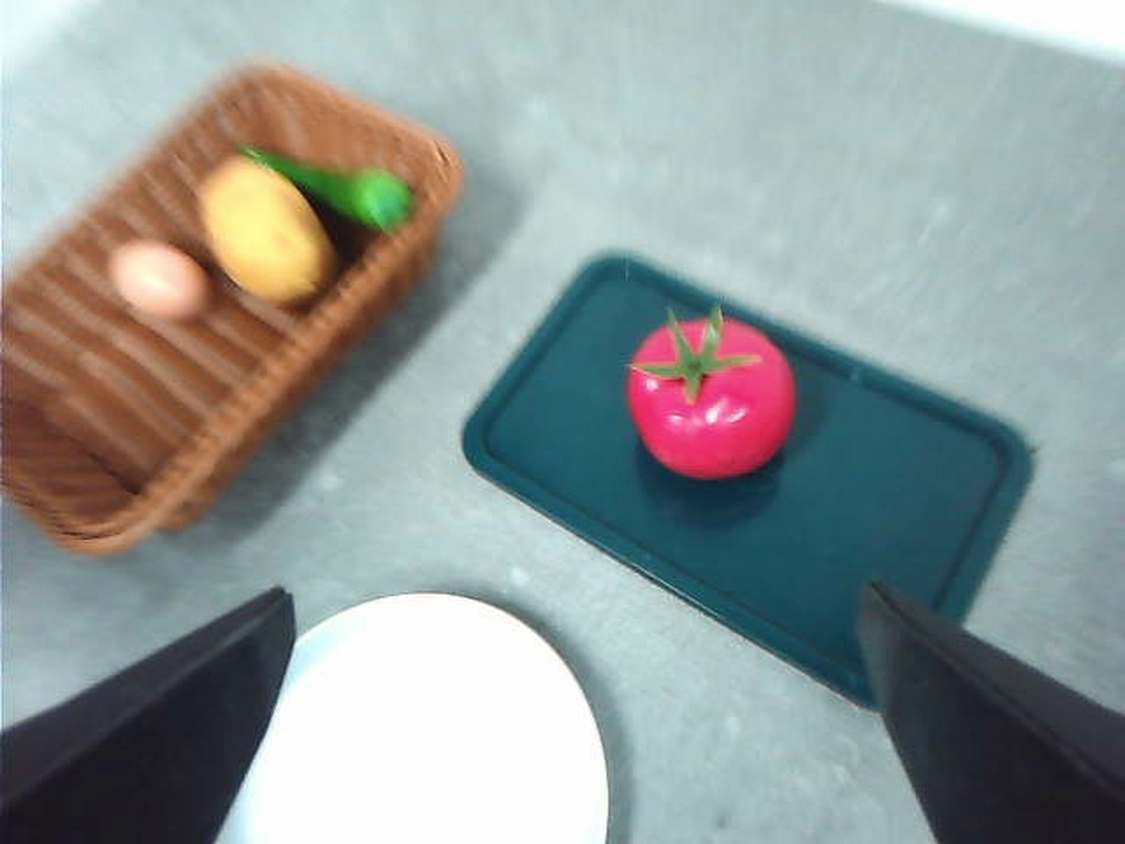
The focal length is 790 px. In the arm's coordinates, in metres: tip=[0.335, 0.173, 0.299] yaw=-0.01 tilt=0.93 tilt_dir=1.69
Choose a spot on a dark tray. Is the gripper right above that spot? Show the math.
Dark tray: at (844, 530)
Where the gripper would land: (679, 803)
Gap right in the image ~ 0.090 m
Gap up in the image ~ 0.120 m
Image right, in the arm's axes = (cos(yaw), sin(yaw)) = (cos(-0.01), sin(-0.01)) = (1.000, -0.010)
Image up, in the arm's axes = (-sin(yaw), cos(yaw)) = (0.010, 1.000)
Move = gap right * image right + gap up * image up = 0.090 * (1.000, -0.010) + 0.120 * (0.010, 1.000) = (0.091, 0.119) m
Target = tip + move = (0.335, 0.173) + (0.091, 0.119) = (0.426, 0.292) m
Distance to move = sqrt(0.091**2 + 0.119**2) = 0.150 m
Lined up (within 0.02 m)? 0.150 >= 0.02, so no
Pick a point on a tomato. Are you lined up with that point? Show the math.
Tomato: at (709, 398)
Where the gripper would land: (679, 803)
Gap right in the image ~ 0.028 m
Gap up in the image ~ 0.158 m
Image right, in the arm's axes = (cos(yaw), sin(yaw)) = (cos(-0.01), sin(-0.01)) = (1.000, -0.010)
Image up, in the arm's axes = (-sin(yaw), cos(yaw)) = (0.010, 1.000)
Move = gap right * image right + gap up * image up = 0.028 * (1.000, -0.010) + 0.158 * (0.010, 1.000) = (0.030, 0.158) m
Target = tip + move = (0.335, 0.173) + (0.030, 0.158) = (0.365, 0.331) m
Distance to move = sqrt(0.030**2 + 0.158**2) = 0.161 m
Lined up (within 0.02 m)? 0.161 >= 0.02, so no
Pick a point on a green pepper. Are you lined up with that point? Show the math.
Green pepper: at (362, 194)
Where the gripper would land: (679, 803)
Gap right in the image ~ -0.148 m
Gap up in the image ~ 0.294 m
Image right, in the arm's axes = (cos(yaw), sin(yaw)) = (cos(-0.01), sin(-0.01)) = (1.000, -0.010)
Image up, in the arm's axes = (-sin(yaw), cos(yaw)) = (0.010, 1.000)
Move = gap right * image right + gap up * image up = -0.148 * (1.000, -0.010) + 0.294 * (0.010, 1.000) = (-0.145, 0.295) m
Target = tip + move = (0.335, 0.173) + (-0.145, 0.295) = (0.190, 0.468) m
Distance to move = sqrt((-0.145)**2 + 0.295**2) = 0.329 m
Lined up (within 0.02 m)? 0.329 >= 0.02, so no
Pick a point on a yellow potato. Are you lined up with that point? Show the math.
Yellow potato: at (264, 227)
Where the gripper would land: (679, 803)
Gap right in the image ~ -0.207 m
Gap up in the image ~ 0.284 m
Image right, in the arm's axes = (cos(yaw), sin(yaw)) = (cos(-0.01), sin(-0.01)) = (1.000, -0.010)
Image up, in the arm's axes = (-sin(yaw), cos(yaw)) = (0.010, 1.000)
Move = gap right * image right + gap up * image up = -0.207 * (1.000, -0.010) + 0.284 * (0.010, 1.000) = (-0.204, 0.286) m
Target = tip + move = (0.335, 0.173) + (-0.204, 0.286) = (0.131, 0.459) m
Distance to move = sqrt((-0.204)**2 + 0.286**2) = 0.351 m
Lined up (within 0.02 m)? 0.351 >= 0.02, so no
